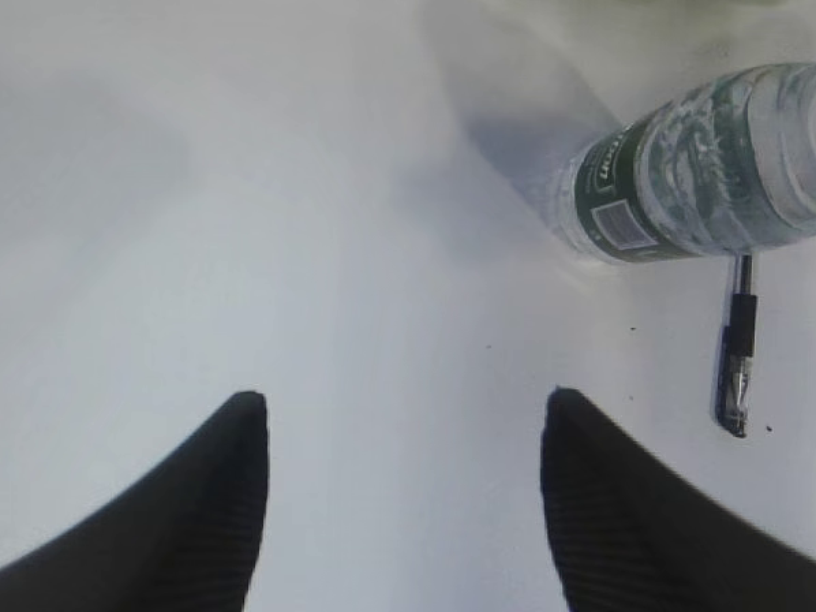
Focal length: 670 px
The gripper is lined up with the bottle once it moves 3.8 inches to the right and 1.0 inches up.
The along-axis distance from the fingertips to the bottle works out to 4.0 inches.
